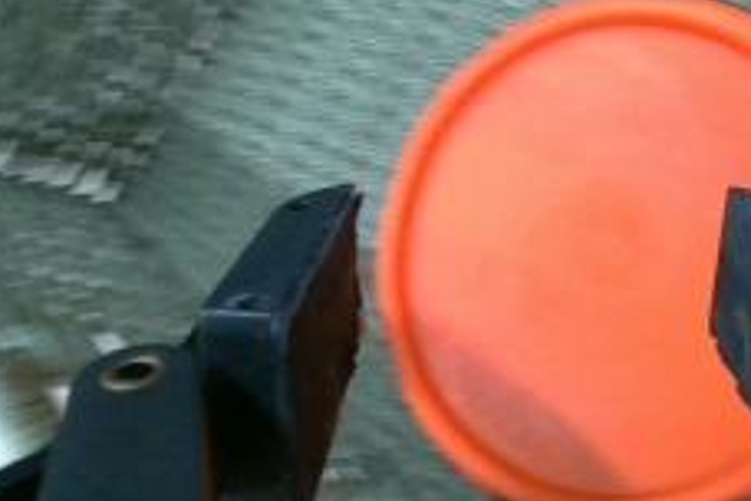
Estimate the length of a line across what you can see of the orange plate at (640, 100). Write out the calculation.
Actual span ≈ 14.8 cm
Edge pixels: (505, 497), (744, 12)
Span in pixels = √((744 - 505)² + (497 - 12)²) = 541 px
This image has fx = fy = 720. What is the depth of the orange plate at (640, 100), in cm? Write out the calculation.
Depth = focal length · actual span / span in pixels = 720 · 14.8 / 541 = 19.7 cm
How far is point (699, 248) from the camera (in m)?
0.194
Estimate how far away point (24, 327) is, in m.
0.199
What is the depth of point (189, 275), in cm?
30.6
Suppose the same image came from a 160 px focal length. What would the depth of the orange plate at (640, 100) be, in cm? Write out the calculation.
Depth = focal length · actual span / span in pixels = 160 · 14.8 / 541 = 4.4 cm
